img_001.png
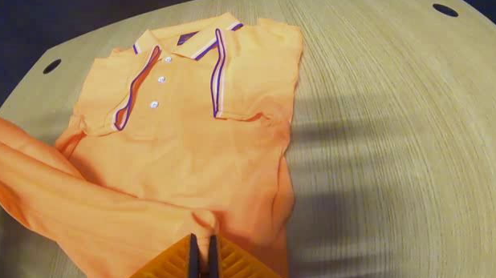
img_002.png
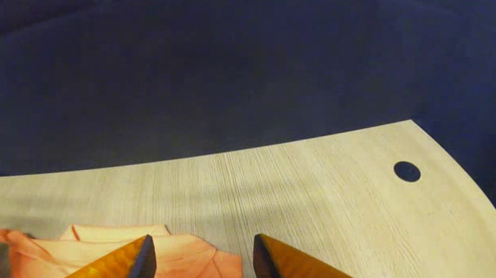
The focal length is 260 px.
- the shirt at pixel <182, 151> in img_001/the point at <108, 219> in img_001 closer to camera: The point at <108, 219> in img_001.
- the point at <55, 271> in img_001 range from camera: 15 centimetres.
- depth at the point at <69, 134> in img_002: 33 centimetres.
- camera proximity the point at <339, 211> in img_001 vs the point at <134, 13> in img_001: The point at <339, 211> in img_001.
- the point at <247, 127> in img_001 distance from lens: 22 centimetres.
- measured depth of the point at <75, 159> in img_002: 37 centimetres.
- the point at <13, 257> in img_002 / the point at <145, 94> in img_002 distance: 34 centimetres.
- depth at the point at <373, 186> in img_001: 17 centimetres.
